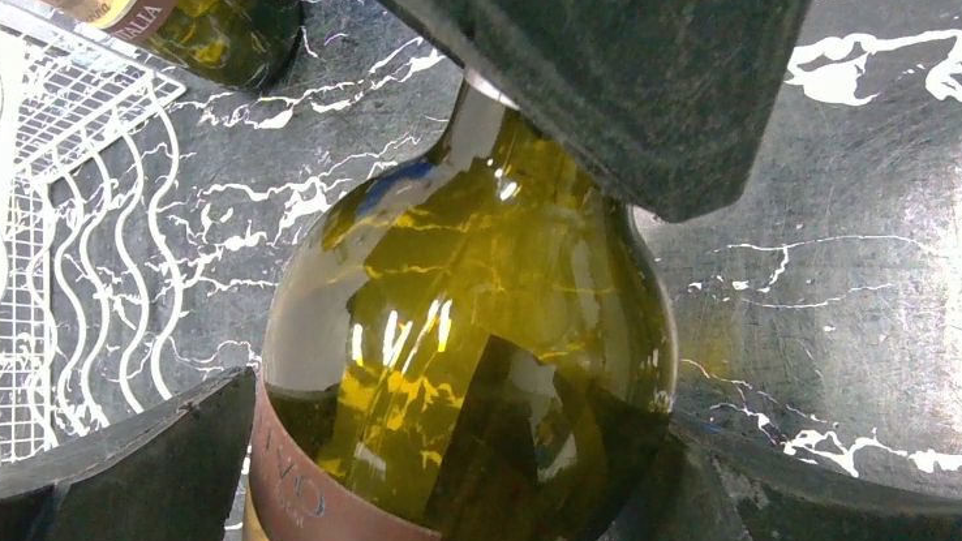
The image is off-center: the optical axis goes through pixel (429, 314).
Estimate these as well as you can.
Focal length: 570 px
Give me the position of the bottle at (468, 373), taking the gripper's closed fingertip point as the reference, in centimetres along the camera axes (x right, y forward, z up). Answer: 0.8, -7.1, 1.0
